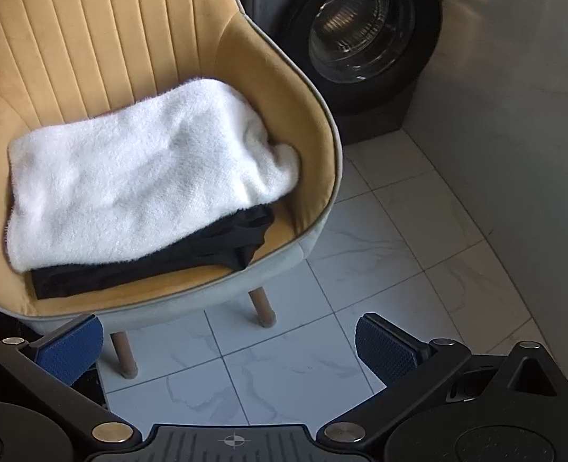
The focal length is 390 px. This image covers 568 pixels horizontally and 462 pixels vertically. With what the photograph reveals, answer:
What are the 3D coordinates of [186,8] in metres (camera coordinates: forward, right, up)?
(0.598, -0.159, 0.390)

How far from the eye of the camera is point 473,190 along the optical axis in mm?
1180

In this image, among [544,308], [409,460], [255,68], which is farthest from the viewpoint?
[544,308]

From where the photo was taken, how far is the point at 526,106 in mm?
872

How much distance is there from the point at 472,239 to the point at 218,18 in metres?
0.999

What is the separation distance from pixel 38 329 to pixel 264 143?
1.443ft

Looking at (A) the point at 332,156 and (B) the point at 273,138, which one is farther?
(B) the point at 273,138

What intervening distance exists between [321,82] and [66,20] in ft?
2.066

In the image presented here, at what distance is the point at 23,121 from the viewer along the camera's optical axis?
56.2 centimetres

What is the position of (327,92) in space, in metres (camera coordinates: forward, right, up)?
(0.991, 0.120, 0.359)

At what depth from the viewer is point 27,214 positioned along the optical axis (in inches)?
18.59

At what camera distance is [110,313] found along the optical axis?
49.5 centimetres

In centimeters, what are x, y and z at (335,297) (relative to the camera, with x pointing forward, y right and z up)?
(102.6, 13.8, -17.3)

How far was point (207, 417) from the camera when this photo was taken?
0.828m

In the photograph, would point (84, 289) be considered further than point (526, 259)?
No

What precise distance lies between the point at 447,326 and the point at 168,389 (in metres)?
0.747

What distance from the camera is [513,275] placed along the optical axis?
1.106 m

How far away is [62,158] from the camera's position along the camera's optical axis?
1.695 feet

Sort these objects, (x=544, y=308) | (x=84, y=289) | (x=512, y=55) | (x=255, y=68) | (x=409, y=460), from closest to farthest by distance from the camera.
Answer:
1. (x=409, y=460)
2. (x=84, y=289)
3. (x=255, y=68)
4. (x=512, y=55)
5. (x=544, y=308)

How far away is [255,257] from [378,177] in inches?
31.72

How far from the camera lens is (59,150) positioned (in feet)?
1.702

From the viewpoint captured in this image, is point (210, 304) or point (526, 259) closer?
point (210, 304)

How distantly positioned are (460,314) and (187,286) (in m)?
0.836
